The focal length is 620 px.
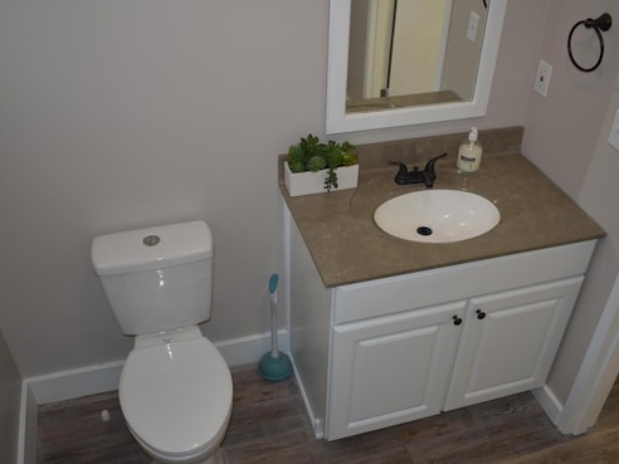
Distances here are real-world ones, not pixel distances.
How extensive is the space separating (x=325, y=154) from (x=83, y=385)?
1377 millimetres

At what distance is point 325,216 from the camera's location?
6.74ft

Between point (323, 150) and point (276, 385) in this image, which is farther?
point (276, 385)

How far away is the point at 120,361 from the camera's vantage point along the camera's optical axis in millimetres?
2516

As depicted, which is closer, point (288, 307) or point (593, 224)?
point (593, 224)

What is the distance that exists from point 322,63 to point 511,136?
0.84 metres

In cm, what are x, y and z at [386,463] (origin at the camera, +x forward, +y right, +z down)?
(229, 29, 87)

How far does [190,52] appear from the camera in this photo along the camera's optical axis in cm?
189

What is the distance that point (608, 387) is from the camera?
7.44 ft

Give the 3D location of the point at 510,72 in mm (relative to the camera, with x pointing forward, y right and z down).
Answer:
(2237, 728, -579)

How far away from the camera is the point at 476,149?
7.32 feet

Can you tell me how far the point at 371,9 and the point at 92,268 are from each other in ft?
4.29

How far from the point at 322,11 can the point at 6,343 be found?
163 cm

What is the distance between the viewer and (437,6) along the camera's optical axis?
2.08m

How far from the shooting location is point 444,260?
73.2 inches

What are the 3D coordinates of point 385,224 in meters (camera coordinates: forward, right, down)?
(2.13, 0.26, -0.03)

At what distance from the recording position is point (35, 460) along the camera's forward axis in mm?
2285

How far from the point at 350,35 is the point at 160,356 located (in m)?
1.24

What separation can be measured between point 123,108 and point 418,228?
1.06m

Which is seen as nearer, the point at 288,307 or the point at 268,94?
the point at 268,94

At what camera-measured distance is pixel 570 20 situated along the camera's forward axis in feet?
6.67
